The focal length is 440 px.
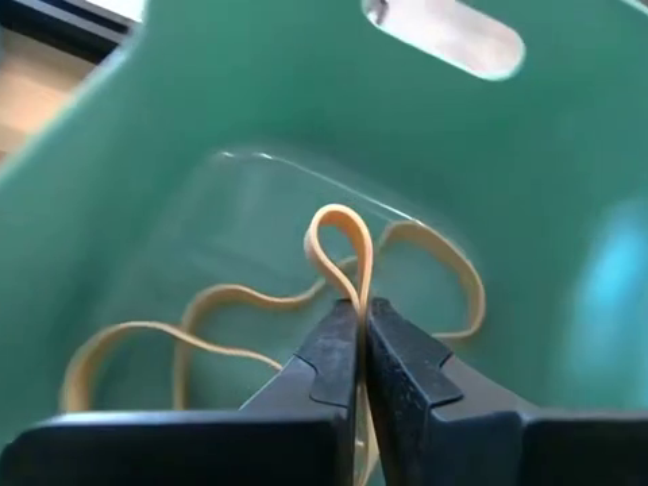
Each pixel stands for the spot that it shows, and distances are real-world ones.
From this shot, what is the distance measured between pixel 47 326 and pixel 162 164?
7.1cm

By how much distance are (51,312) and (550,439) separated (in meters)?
0.150

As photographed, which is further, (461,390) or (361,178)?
(361,178)

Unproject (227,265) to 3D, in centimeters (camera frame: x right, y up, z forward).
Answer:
(-4.0, -0.9, 18.2)

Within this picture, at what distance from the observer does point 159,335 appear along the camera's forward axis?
16.4 centimetres

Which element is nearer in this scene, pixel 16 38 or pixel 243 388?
pixel 243 388

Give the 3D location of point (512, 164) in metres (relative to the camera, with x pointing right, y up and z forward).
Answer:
(0.077, 0.032, 0.179)

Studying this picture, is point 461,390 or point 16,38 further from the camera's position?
point 16,38

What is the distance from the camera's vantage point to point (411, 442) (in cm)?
6.5

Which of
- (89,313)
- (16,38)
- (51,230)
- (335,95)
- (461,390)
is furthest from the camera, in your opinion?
(16,38)

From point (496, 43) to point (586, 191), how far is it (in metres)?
0.065

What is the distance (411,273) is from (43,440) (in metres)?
0.175

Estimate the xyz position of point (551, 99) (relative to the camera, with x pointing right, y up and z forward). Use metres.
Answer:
(0.082, 0.052, 0.158)

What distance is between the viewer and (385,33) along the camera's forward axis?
6.34 inches

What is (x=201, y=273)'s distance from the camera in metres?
0.178

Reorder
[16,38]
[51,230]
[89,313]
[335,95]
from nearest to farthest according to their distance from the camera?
[51,230]
[89,313]
[335,95]
[16,38]

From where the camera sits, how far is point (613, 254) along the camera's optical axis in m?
0.152

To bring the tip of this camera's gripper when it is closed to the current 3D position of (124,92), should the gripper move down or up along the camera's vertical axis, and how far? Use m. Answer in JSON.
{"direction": "up", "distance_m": 0.067}

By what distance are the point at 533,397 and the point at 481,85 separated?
116 mm

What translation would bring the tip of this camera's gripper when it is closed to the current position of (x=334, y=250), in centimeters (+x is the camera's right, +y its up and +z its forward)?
(-0.6, 1.6, 8.6)

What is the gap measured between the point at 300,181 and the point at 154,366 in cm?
10.3

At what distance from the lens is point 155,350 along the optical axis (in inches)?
6.38

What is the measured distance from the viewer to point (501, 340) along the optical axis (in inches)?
7.26

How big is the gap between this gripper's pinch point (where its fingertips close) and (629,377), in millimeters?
82

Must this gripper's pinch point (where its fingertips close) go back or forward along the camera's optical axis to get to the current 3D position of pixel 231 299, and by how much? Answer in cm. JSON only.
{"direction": "forward", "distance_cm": 6.7}

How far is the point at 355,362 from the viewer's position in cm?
7.3

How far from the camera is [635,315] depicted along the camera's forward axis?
133mm
